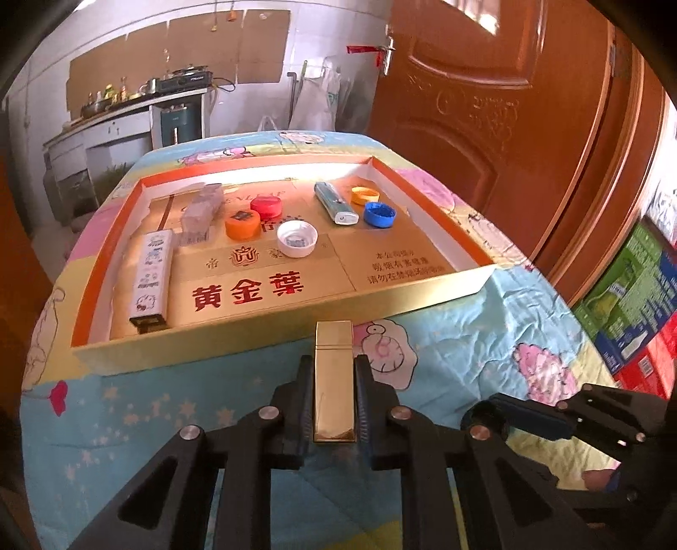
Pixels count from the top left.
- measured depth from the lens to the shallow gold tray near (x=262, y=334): 13.3 centimeters
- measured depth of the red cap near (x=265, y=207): 21.4 centimeters
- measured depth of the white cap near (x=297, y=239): 19.2 centimeters
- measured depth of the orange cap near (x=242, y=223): 18.8 centimeters
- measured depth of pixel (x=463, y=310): 18.6 centimeters
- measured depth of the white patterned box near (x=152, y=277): 14.2 centimeters
